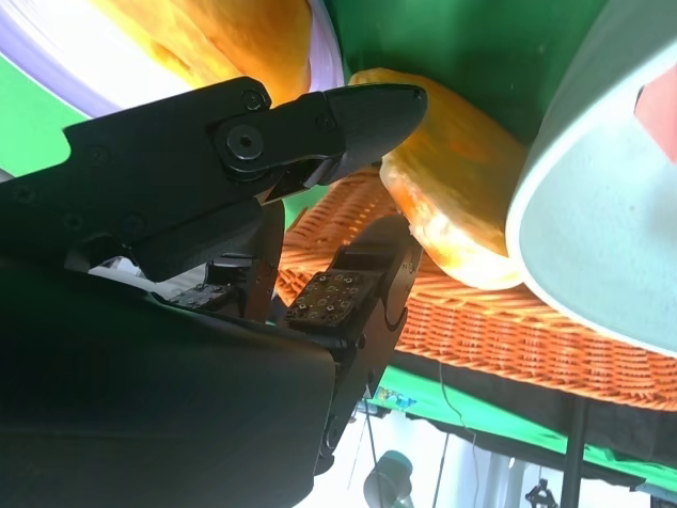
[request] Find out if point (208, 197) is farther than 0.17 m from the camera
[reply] No
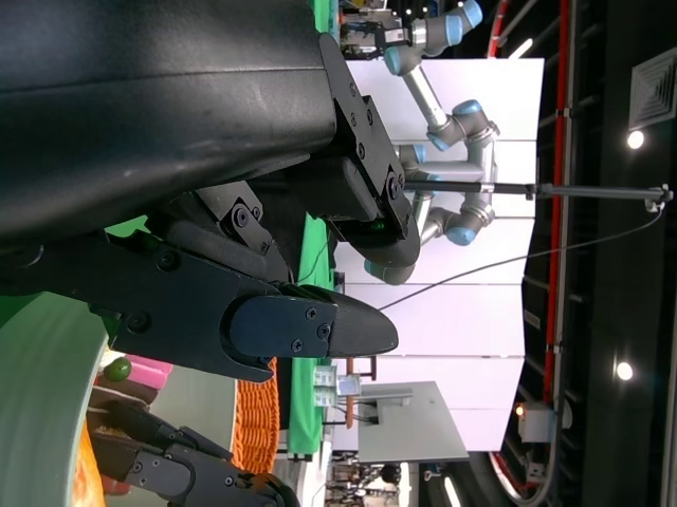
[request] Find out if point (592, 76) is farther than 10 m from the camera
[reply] No
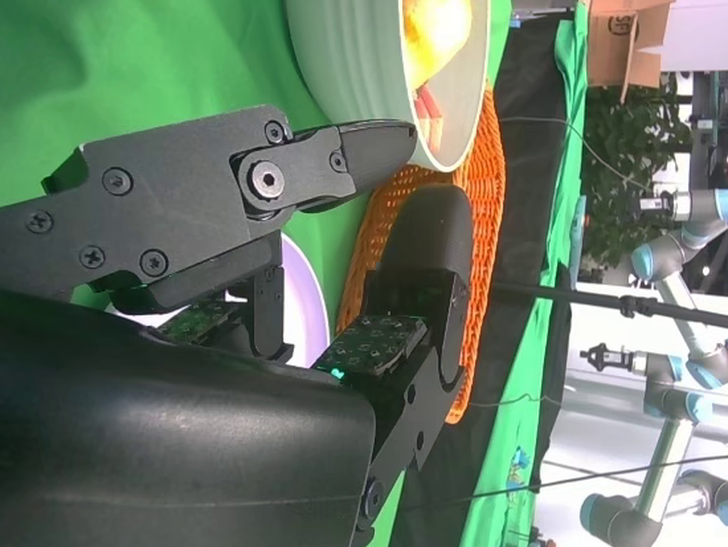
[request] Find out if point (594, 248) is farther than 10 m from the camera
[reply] No
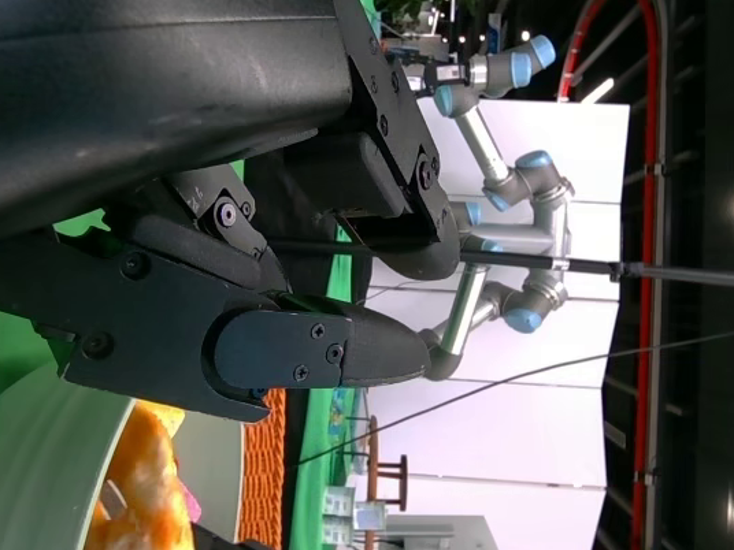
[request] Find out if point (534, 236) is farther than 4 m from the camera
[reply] No
